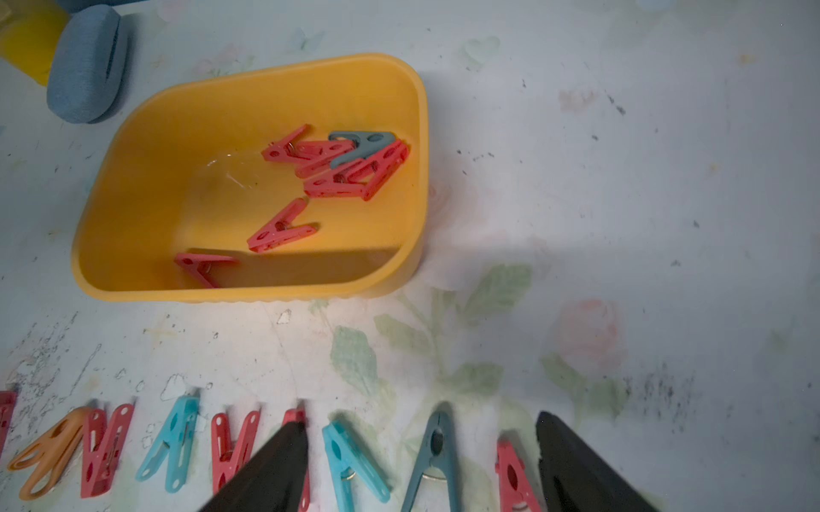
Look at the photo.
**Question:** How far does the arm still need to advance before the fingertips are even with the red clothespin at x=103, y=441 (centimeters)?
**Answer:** 7.0

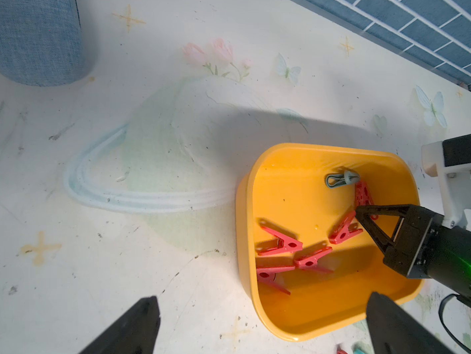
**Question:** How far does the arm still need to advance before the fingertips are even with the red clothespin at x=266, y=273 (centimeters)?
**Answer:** 10.7

